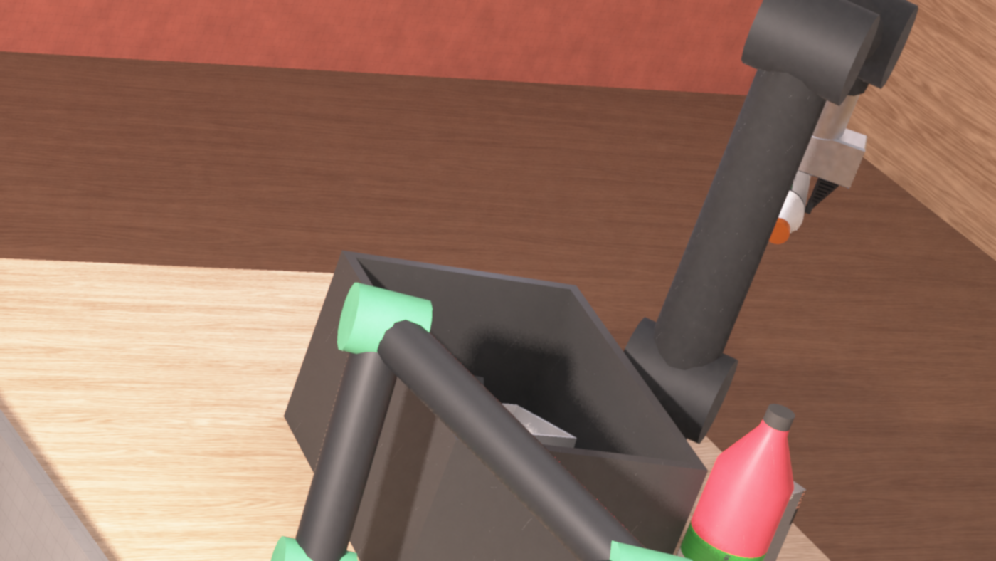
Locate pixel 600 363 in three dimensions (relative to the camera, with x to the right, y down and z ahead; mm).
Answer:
(116, 94, 3607)

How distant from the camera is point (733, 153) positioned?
3524 millimetres

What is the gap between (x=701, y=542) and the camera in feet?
11.131

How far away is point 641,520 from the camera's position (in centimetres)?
339.3

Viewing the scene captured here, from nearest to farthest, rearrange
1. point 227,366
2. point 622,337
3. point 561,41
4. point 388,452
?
point 388,452, point 227,366, point 622,337, point 561,41

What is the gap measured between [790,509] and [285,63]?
298.5 centimetres

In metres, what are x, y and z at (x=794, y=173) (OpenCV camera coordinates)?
(0.328, -0.119, 3.534)

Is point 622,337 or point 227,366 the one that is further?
point 622,337

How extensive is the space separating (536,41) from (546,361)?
303.2cm

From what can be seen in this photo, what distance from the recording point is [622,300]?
19.296 ft

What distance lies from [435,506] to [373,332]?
274mm

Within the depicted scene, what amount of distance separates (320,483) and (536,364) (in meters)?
0.647

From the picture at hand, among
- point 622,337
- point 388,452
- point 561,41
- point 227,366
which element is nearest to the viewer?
point 388,452

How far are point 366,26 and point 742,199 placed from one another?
9.742ft

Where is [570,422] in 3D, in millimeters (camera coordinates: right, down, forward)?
(83, 162, 3652)

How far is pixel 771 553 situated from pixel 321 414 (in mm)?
527

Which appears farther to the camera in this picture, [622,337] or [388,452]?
[622,337]

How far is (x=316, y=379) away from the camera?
3594mm

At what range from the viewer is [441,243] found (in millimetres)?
5838

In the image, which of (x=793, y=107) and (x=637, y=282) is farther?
(x=637, y=282)

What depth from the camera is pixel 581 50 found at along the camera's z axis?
6.789 meters

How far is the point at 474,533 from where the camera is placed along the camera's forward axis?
3326 millimetres

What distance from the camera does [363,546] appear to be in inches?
134.80
